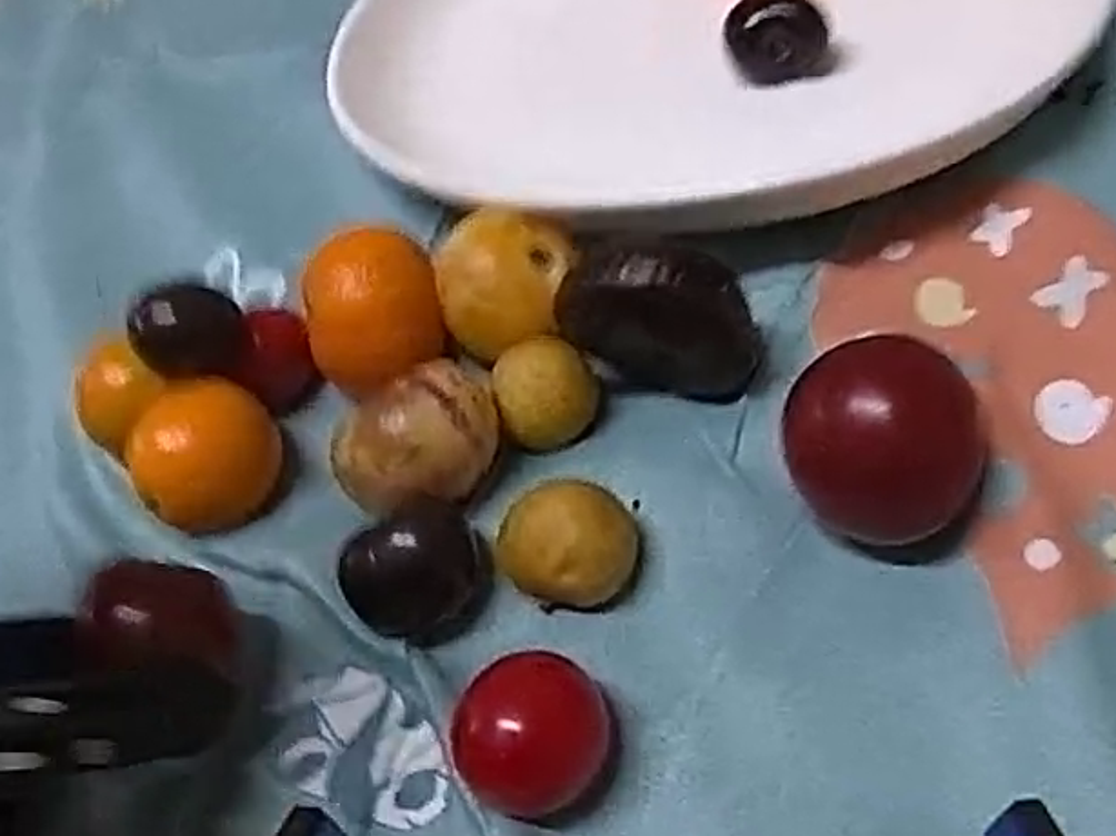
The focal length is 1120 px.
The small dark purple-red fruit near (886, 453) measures 4.0 cm across.
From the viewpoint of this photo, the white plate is 36.3 cm away.
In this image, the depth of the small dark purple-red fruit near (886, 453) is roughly 21.3 cm.
